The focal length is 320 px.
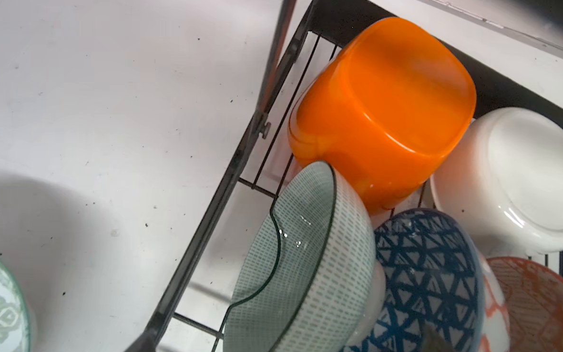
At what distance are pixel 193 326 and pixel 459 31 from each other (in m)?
0.39

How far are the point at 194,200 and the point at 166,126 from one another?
0.06 m

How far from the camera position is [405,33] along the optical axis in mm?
198

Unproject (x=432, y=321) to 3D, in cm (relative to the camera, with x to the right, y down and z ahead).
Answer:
(7.0, 6.2, 14.9)

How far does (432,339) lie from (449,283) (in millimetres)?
69

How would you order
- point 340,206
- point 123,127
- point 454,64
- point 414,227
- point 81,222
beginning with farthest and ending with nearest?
point 123,127 → point 81,222 → point 454,64 → point 414,227 → point 340,206

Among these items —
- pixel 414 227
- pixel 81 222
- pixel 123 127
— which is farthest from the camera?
pixel 123 127

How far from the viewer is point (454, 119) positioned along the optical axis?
18.5 centimetres

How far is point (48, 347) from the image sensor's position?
0.660 ft

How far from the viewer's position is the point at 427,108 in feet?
0.60

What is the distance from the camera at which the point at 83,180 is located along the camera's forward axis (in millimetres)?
233

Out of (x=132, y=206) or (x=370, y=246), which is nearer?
(x=370, y=246)

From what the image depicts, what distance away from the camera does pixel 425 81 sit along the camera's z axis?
189 mm

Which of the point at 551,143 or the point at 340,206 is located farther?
the point at 551,143

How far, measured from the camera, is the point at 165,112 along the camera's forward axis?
10.24 inches

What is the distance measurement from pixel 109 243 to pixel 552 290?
0.27 metres

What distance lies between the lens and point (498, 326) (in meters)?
0.14

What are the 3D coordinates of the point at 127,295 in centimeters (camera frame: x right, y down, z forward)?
(-10.0, 7.3, 21.7)

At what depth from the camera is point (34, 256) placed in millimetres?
213

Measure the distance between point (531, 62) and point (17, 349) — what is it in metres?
0.53

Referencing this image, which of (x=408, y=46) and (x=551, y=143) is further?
(x=551, y=143)

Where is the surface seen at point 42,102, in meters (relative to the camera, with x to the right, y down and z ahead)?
(-0.177, -0.051, 0.243)

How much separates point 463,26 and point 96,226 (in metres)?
0.42
